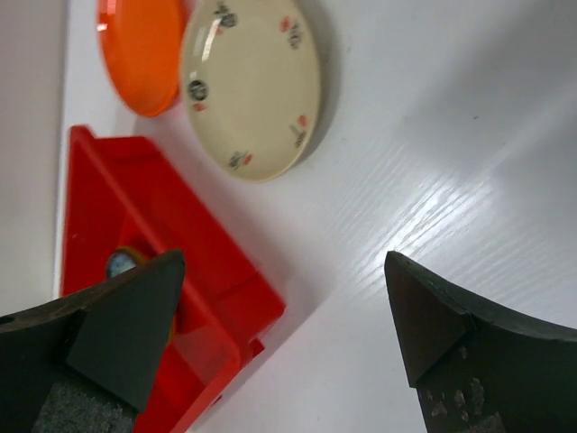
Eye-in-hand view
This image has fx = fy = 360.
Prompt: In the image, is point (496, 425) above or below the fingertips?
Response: below

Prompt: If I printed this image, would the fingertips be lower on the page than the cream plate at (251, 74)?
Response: yes

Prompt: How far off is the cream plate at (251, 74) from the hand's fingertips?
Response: 192 mm

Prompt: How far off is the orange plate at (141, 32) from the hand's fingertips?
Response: 332 mm

